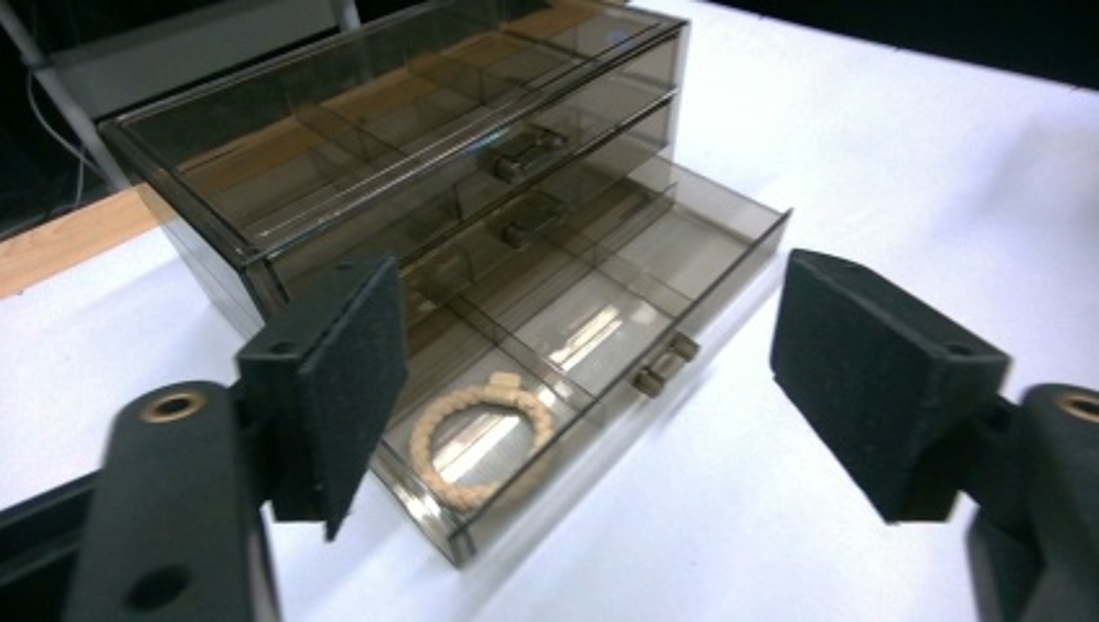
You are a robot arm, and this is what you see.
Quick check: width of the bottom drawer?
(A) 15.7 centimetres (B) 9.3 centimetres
(B)
